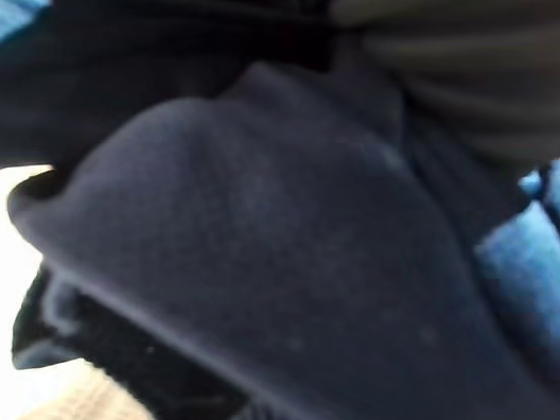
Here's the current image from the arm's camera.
Depth reading at point (355, 190)? No need to be exact. Reply in plain English.
About 62 mm.

depth of point (200, 192)
No need to be exact. Reply in plain English.
That's 57 mm.

Give me the depth of point (464, 330). No need to be exact. Reply in plain English.
I'd estimate 60 mm.

Estimate how far point (464, 330) lies from point (200, 192) in the physical scene. No need to be exact. Reply in plain English.
Roughly 52 mm.

Point (442, 9) closer than 100 mm to the lens? Write 1 for yes and 0 for no.
1

